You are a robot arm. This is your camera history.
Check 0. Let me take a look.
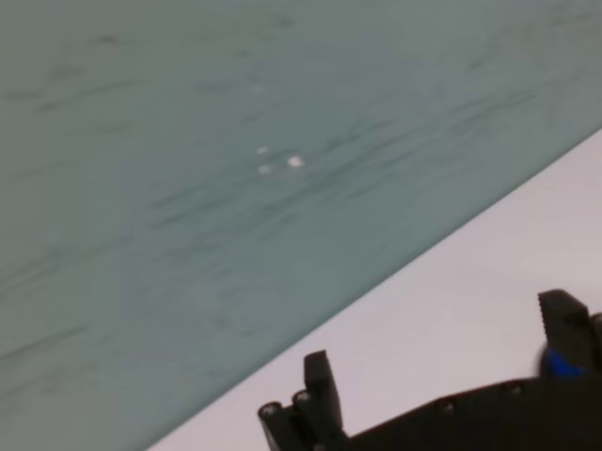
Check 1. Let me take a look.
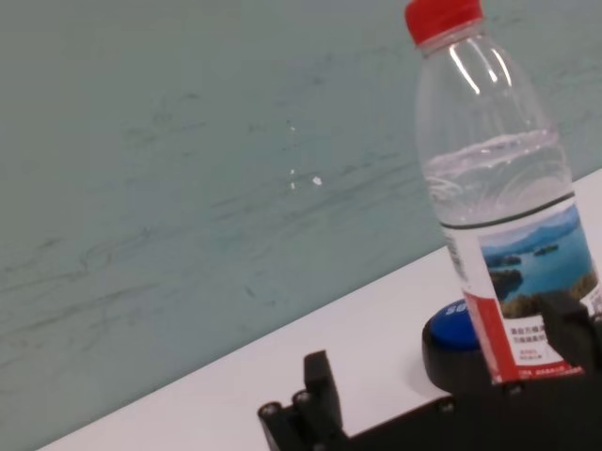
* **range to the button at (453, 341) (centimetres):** 35.2
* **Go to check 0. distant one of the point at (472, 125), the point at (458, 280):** point at (472, 125)
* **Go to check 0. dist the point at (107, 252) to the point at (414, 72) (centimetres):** 28.5
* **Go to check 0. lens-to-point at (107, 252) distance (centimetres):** 35.1
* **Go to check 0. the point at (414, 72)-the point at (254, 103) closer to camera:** point at (254, 103)
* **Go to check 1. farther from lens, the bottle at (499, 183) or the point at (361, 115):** point at (361, 115)
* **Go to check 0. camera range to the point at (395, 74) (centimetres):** 46.3
